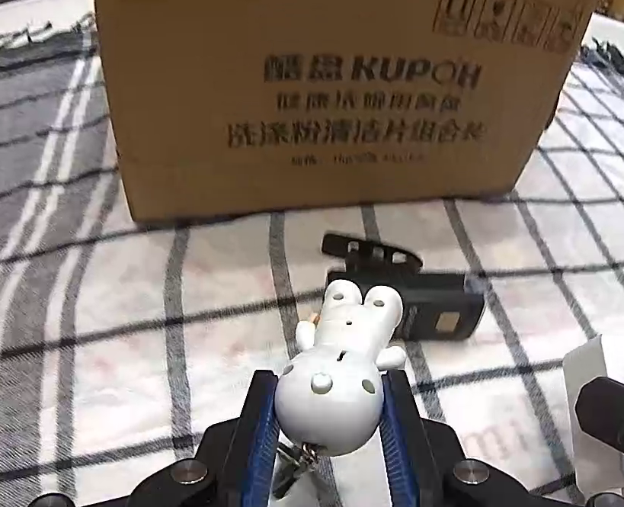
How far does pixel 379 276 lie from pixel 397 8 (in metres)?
0.113

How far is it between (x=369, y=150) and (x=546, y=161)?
17.4cm

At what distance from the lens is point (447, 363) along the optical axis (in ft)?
0.662

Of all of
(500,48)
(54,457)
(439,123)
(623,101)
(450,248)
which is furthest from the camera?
(623,101)

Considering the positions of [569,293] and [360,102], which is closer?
[360,102]

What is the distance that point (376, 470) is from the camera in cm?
16.8

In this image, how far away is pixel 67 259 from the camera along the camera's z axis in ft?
0.719

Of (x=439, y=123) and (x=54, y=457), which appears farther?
(x=439, y=123)

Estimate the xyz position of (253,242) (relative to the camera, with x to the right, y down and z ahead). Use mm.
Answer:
(-30, -6, 238)

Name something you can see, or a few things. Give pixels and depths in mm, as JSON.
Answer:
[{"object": "plaid cloth", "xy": [30, 321], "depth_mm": 193}, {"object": "black clip-on light", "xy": [433, 309], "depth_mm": 194}, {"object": "white animal figurine", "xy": [340, 359], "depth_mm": 107}, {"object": "open-topped cardboard box", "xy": [334, 85], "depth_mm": 193}]

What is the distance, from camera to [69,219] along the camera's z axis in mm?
236

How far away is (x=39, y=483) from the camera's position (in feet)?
0.482

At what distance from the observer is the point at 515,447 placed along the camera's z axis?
176 mm

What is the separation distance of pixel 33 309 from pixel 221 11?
159 millimetres

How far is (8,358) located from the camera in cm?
17.9

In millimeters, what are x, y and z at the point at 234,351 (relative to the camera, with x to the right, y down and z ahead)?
(-34, 42, 197)

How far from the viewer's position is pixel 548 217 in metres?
0.275
